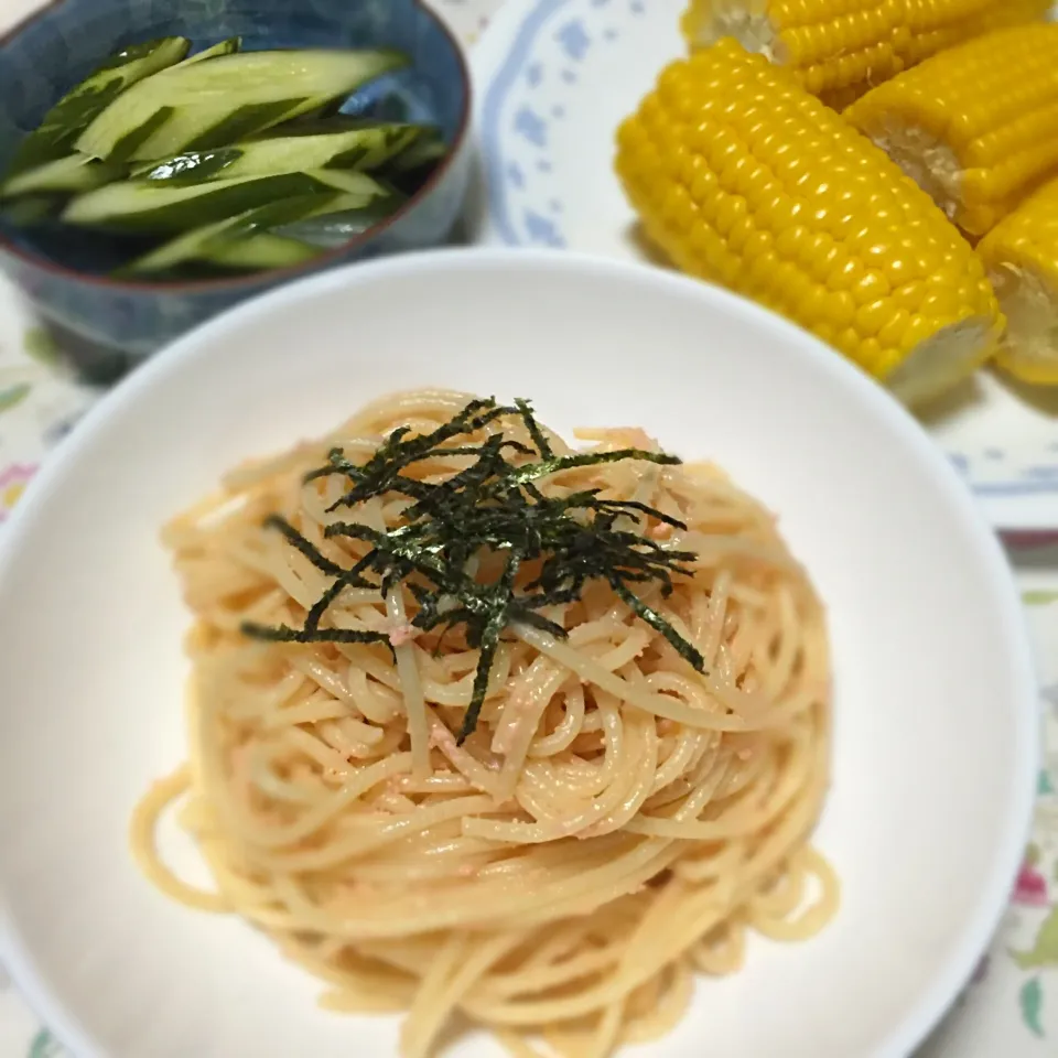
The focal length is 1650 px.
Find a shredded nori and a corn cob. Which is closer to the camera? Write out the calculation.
Shredded nori: pixel (487, 528), depth ≈ 28.6 cm
Corn cob: pixel (805, 220), depth ≈ 34.7 cm
Depths: 28.6 < 34.7
Closer to the camera: shredded nori
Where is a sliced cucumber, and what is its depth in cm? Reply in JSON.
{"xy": [226, 99], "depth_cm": 36.3}
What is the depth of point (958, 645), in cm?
29.0
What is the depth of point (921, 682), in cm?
29.6
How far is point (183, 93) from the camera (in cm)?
36.1
